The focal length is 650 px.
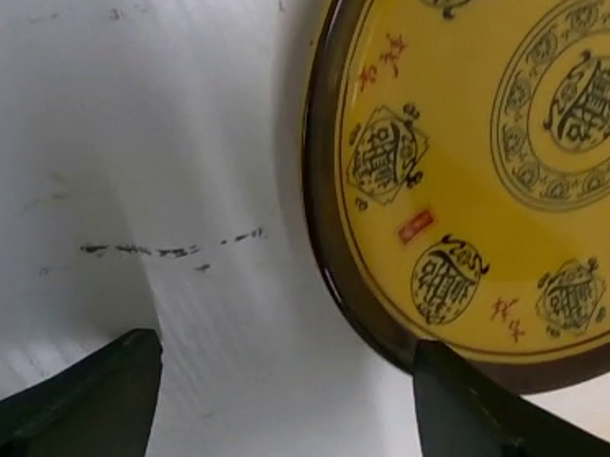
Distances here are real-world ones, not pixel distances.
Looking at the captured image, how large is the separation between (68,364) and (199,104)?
6.6 cm

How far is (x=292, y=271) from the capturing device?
15.3cm

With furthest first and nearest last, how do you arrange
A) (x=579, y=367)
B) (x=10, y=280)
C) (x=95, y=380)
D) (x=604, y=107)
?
(x=579, y=367)
(x=604, y=107)
(x=10, y=280)
(x=95, y=380)

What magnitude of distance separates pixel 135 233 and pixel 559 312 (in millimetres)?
118

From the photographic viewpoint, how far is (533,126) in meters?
0.154

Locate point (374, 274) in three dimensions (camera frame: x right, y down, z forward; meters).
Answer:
(0.016, 0.011, 0.149)

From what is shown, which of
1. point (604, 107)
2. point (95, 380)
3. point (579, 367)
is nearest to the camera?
point (95, 380)

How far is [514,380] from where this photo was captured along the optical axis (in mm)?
174

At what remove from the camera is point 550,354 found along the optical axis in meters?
0.178

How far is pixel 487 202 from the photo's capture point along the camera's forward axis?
0.159 m

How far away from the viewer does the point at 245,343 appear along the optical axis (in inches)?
6.22

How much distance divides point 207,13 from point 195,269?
0.178 ft

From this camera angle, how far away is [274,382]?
16.6cm

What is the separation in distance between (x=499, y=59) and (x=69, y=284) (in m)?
0.105

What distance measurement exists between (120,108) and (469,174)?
0.264 feet

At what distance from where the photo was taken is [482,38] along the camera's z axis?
14.0cm

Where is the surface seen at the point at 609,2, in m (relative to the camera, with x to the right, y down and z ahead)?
(0.068, -0.050, 0.146)

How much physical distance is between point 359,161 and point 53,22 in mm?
65

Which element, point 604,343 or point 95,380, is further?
point 604,343

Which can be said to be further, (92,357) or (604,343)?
(604,343)

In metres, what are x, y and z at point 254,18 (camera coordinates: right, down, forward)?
(-0.010, -0.040, 0.127)

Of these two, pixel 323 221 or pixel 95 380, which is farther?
pixel 323 221

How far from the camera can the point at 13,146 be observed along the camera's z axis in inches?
4.82
